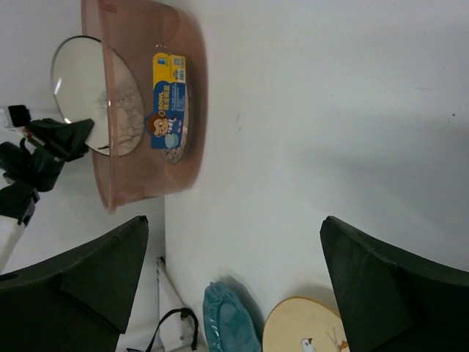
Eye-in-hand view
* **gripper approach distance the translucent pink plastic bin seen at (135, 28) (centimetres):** 34.4
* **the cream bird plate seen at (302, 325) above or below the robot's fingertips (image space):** below
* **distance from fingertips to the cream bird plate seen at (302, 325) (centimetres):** 21.6
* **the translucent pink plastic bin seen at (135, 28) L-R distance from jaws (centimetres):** 14.0 left
